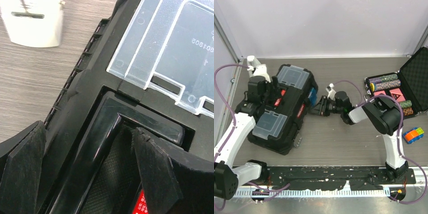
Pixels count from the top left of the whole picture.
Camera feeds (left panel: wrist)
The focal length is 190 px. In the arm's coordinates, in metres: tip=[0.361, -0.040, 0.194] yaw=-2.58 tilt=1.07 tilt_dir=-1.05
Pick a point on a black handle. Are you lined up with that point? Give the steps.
Black handle: at (99, 147)
Where the gripper would land if lowered straight down: (92, 131)
Error right in the image ≈ 0.004 m
Error up in the image ≈ -0.012 m
Image right, in the arm's axes = (cos(yaw), sin(yaw)) = (cos(-2.58), sin(-2.58)) = (-0.846, -0.533)
Image up, in the arm's axes = (-sin(yaw), cos(yaw)) = (0.533, -0.846)
Move = error right × image right + error up × image up = 0.004 × (-0.846, -0.533) + (-0.012) × (0.533, -0.846) = (-0.010, 0.008) m
New position = tip + move = (0.361, -0.040) + (-0.010, 0.008) = (0.351, -0.032) m
Distance to move = √((-0.010)² + 0.008²) = 0.013 m
Lined up (within 0.02 m)? 0.013 < 0.02, so yes
